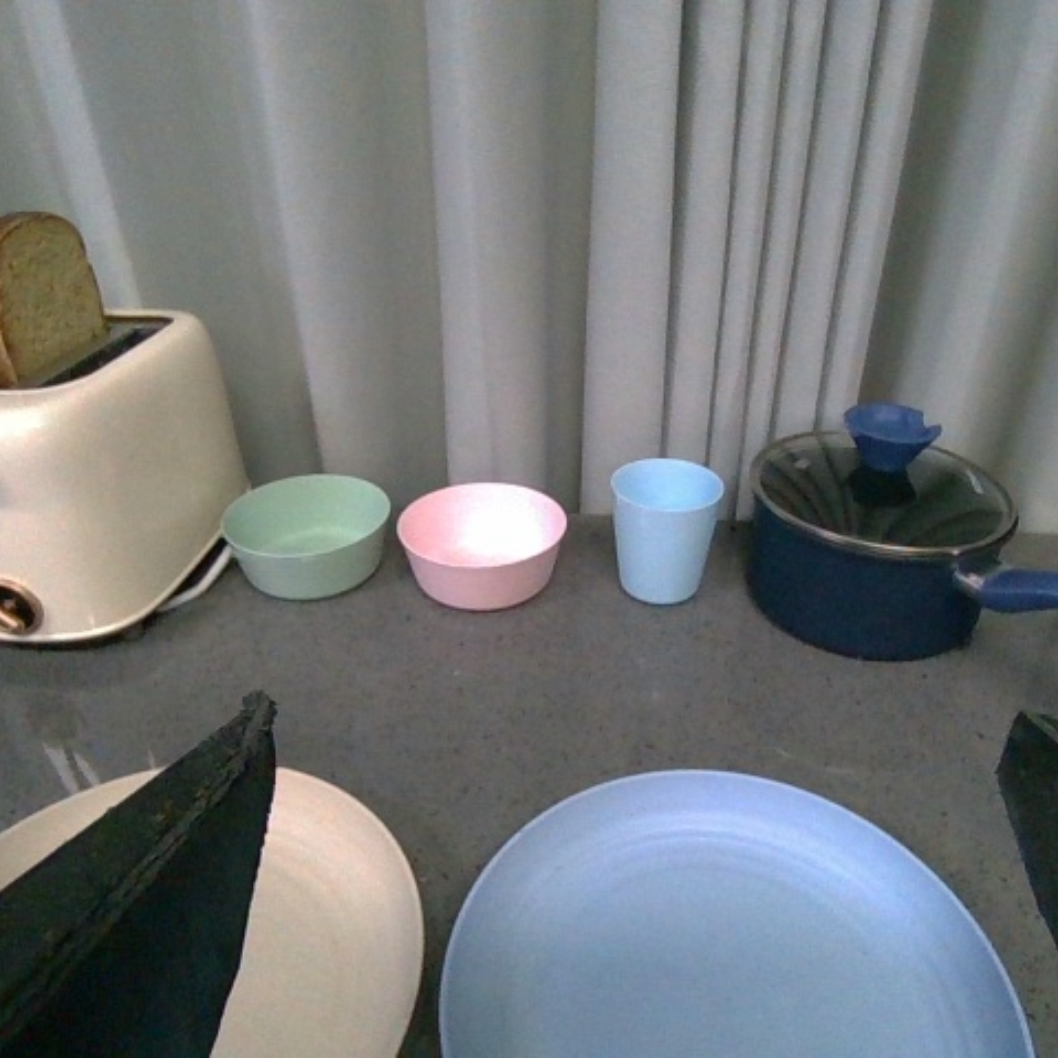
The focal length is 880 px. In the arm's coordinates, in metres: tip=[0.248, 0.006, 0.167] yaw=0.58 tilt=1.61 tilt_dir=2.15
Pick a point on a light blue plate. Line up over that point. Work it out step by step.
Light blue plate: at (735, 929)
Where the gripper would land: below the image
Offset right in the image ≈ 0.061 m
Offset up in the image ≈ 0.185 m
Image right, in the arm's axes = (cos(yaw), sin(yaw)) = (cos(0.58), sin(0.58)) = (0.836, 0.548)
Image up, in the arm's axes = (-sin(yaw), cos(yaw)) = (-0.548, 0.836)
Move = offset right × image right + offset up × image up = 0.061 × (0.836, 0.548) + 0.185 × (-0.548, 0.836) = (-0.050, 0.188) m
Goal = tip + move = (0.248, 0.006) + (-0.050, 0.188) = (0.198, 0.194) m
Distance to move = √((-0.050)² + 0.188²) = 0.195 m
Lined up to begin with (within 0.02 m)? 0.195 ≥ 0.02, so no
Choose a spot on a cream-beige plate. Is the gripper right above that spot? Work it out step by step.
Cream-beige plate: at (329, 904)
Where the gripper would land: below the image
Offset right in the image ≈ -0.119 m
Offset up in the image ≈ 0.190 m
Image right, in the arm's axes = (cos(yaw), sin(yaw)) = (cos(0.58), sin(0.58)) = (0.836, 0.548)
Image up, in the arm's axes = (-sin(yaw), cos(yaw)) = (-0.548, 0.836)
Move = offset right × image right + offset up × image up = -0.119 × (0.836, 0.548) + 0.190 × (-0.548, 0.836) = (-0.204, 0.094) m
Goal = tip + move = (0.248, 0.006) + (-0.204, 0.094) = (0.044, 0.100) m
Distance to move = √((-0.204)² + 0.094²) = 0.225 m
Lined up (within 0.02 m)? 0.225 ≥ 0.02, so no
